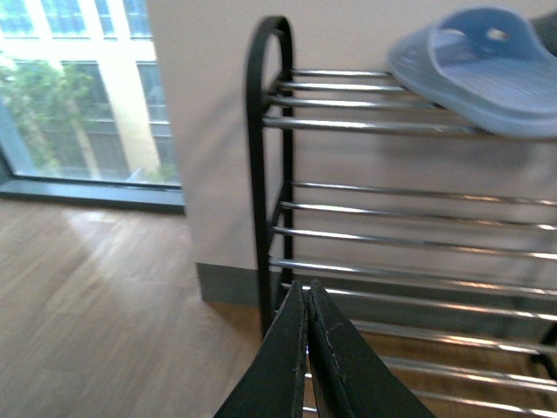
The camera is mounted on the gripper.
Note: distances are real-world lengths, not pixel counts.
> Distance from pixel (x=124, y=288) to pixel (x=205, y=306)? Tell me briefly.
That's roughly 22.6 centimeters.
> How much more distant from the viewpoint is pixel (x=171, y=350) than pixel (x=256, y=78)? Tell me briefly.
Close to 42.2 centimeters.
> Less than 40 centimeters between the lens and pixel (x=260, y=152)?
Yes
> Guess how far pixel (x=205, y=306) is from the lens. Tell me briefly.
Around 80.3 centimeters.
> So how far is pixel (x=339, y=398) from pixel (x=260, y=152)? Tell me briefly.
26.2 centimeters or so.
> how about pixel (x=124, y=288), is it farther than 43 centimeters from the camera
Yes
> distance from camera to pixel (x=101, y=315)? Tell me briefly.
I'd estimate 79.2 centimeters.
